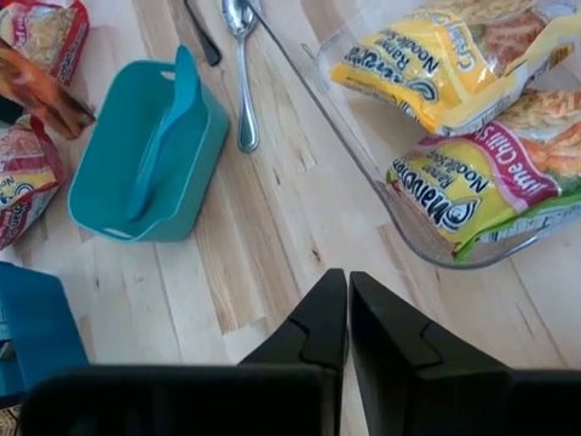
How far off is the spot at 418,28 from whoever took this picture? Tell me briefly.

243 mm from the camera.

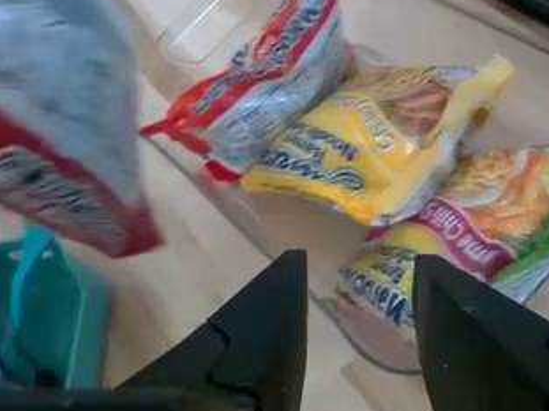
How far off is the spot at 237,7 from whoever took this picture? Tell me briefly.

493 mm from the camera.

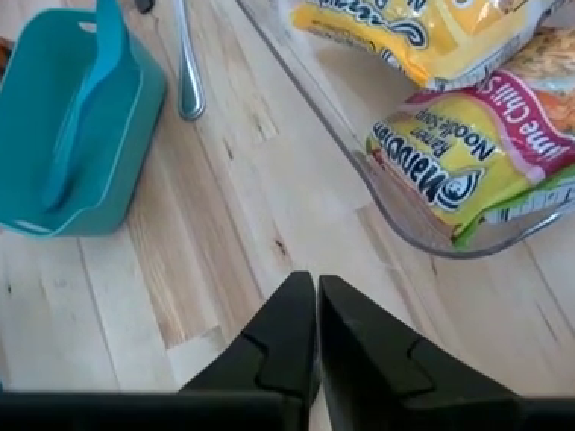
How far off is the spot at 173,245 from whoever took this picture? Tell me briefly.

340 mm from the camera.

